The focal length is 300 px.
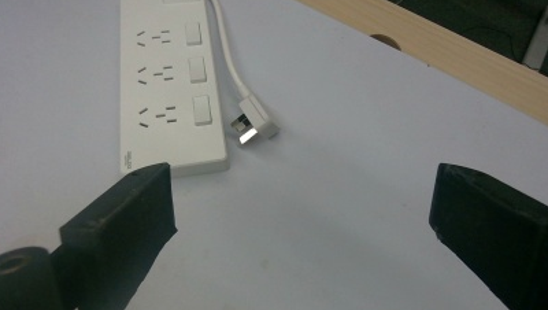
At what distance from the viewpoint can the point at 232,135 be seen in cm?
28.0

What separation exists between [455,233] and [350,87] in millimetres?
244

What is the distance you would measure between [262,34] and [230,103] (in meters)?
0.094

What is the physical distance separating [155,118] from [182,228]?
96mm

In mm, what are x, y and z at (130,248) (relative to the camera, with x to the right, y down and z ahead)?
(-35, 23, 73)

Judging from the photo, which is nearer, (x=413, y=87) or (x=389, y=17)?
(x=413, y=87)

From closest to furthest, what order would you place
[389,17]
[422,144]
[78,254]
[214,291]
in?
1. [78,254]
2. [214,291]
3. [422,144]
4. [389,17]

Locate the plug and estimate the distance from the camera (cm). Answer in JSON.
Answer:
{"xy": [254, 128], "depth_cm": 26.8}

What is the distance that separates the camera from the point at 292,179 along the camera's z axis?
268 mm

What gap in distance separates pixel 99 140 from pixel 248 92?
0.468 feet

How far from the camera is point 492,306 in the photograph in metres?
0.239

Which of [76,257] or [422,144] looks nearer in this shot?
[76,257]

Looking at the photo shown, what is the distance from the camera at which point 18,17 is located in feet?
1.033

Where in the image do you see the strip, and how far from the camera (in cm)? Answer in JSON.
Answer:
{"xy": [169, 81], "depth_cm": 27.0}

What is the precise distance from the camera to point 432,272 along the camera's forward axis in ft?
0.804

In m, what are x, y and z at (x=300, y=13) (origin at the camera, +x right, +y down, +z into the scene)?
(0.031, -0.164, 0.344)

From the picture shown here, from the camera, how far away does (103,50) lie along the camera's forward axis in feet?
1.008

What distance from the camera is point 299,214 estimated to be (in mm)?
256

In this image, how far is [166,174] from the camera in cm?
8.9
